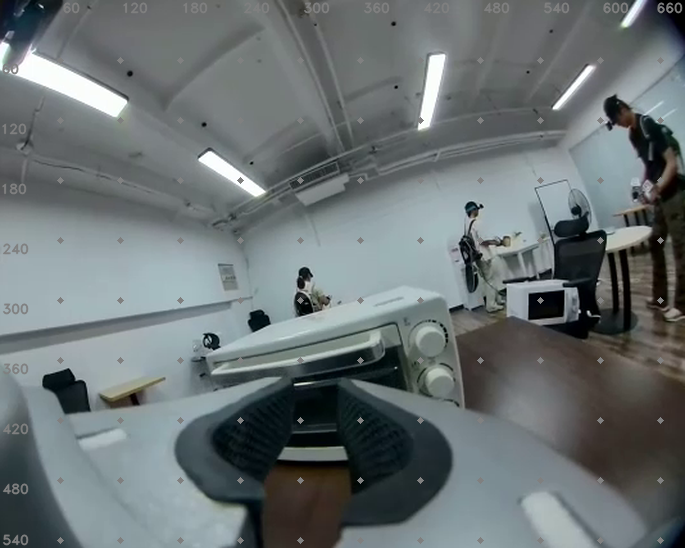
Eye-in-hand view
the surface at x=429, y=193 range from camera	11.3 ft
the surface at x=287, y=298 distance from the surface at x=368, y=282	5.5 ft
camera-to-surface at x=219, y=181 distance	8.7 ft
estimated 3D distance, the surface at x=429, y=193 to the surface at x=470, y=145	3.9 ft
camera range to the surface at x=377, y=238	11.8 ft
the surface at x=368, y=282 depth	11.8 ft
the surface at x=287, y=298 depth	12.8 ft
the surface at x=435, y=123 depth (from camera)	9.1 ft
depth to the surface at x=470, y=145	9.5 ft
